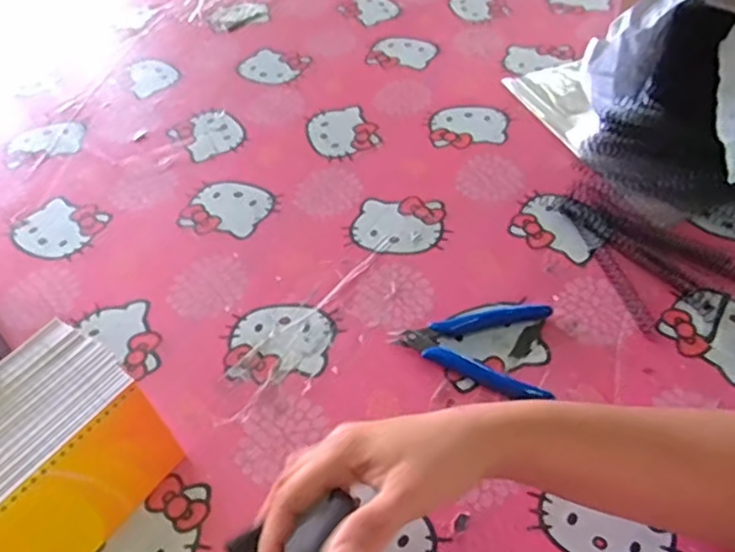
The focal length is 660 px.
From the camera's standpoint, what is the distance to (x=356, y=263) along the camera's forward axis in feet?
1.851

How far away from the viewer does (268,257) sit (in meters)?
0.574

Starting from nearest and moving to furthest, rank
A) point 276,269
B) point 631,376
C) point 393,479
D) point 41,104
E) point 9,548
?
1. point 393,479
2. point 9,548
3. point 631,376
4. point 276,269
5. point 41,104

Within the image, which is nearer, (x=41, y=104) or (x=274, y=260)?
(x=274, y=260)

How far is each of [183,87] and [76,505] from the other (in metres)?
0.518

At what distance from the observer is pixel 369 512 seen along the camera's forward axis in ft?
0.964

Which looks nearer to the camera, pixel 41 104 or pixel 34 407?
pixel 34 407

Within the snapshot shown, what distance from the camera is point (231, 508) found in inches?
16.68

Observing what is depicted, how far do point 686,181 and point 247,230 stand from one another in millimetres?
388

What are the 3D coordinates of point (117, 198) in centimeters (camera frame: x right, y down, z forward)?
(-24.0, -7.4, 63.6)

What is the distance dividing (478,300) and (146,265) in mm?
284

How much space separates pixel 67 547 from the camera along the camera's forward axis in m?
0.390

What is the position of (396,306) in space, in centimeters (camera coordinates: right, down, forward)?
(2.3, 2.4, 53.1)

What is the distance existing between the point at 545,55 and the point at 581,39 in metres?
0.048

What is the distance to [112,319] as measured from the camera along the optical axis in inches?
20.92

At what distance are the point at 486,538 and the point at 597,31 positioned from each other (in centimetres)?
60.7

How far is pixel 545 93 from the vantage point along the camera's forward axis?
0.719 meters

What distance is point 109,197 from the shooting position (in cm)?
63.6

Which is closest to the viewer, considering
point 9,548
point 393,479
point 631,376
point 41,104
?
point 393,479

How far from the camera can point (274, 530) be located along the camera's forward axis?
12.72 inches

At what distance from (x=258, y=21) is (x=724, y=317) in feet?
2.173

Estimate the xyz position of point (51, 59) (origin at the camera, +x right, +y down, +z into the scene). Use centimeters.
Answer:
(-39.1, -26.8, 82.3)

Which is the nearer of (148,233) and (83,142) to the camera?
(148,233)
